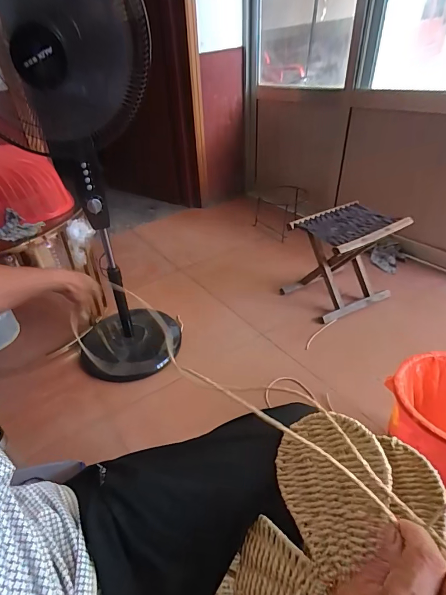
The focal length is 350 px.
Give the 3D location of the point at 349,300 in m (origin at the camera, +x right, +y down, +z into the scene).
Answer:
(0.468, 0.020, 1.453)

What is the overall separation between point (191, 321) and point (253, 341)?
25.0 cm

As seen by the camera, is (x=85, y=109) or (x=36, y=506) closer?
(x=36, y=506)

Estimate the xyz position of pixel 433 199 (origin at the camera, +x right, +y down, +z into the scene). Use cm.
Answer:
(80.3, -37.6, 155.3)

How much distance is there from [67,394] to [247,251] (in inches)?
42.77

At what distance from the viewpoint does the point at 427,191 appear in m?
1.554

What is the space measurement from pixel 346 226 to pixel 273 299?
381mm

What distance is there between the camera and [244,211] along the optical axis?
81.54 inches

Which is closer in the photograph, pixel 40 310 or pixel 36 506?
pixel 36 506

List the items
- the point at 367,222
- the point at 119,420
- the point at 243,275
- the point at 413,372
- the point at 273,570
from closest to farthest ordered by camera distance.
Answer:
1. the point at 273,570
2. the point at 413,372
3. the point at 119,420
4. the point at 367,222
5. the point at 243,275

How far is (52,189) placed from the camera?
1.090m

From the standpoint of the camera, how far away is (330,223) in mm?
1358

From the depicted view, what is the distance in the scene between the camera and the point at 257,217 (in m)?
2.005

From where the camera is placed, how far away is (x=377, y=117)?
4.967 feet

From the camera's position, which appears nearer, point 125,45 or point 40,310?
point 125,45

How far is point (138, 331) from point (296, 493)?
981mm

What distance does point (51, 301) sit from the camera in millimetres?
1369

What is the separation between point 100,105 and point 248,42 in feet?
4.154

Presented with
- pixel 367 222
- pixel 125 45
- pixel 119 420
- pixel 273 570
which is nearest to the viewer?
pixel 273 570

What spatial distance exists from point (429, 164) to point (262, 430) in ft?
4.813

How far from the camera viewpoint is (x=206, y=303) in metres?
1.403

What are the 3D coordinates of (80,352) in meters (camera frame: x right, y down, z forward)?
(-0.532, 0.205, 1.206)

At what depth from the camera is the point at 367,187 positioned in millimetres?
1687
